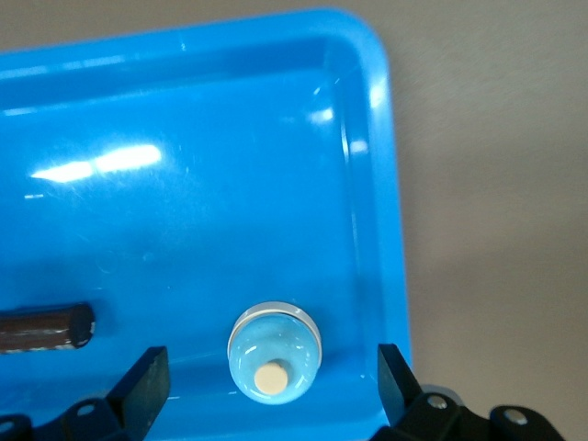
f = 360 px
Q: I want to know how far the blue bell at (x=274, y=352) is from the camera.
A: ~21.7 centimeters
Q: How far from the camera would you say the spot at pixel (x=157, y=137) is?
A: ~23.0 centimeters
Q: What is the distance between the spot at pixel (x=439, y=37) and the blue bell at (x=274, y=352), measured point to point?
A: ~22.0 centimeters
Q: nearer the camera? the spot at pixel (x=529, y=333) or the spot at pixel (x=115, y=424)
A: The spot at pixel (x=115, y=424)
